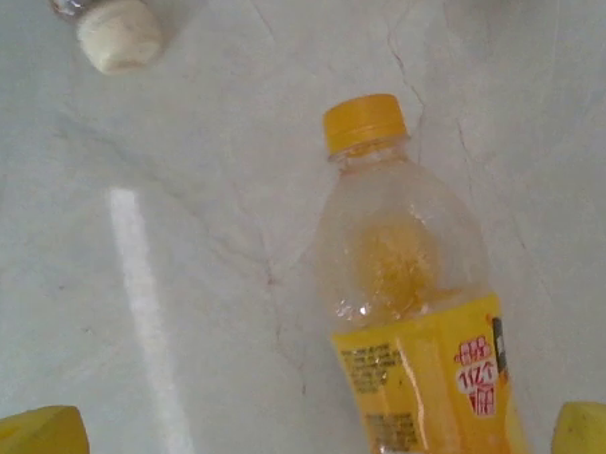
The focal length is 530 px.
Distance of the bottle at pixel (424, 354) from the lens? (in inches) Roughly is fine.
The estimated depth of the bottle at pixel (424, 354) from the camera is 7 inches.

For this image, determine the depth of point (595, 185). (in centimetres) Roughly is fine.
The depth of point (595, 185) is 22 centimetres.

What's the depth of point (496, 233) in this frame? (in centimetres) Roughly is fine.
Looking through the camera, point (496, 233) is about 23 centimetres away.

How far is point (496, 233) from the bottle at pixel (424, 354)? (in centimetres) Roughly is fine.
The Euclidean distance from point (496, 233) to the bottle at pixel (424, 354) measures 8 centimetres.

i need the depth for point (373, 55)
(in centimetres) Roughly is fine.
The distance between the lens and point (373, 55) is 23 centimetres.

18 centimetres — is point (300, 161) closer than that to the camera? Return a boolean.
False

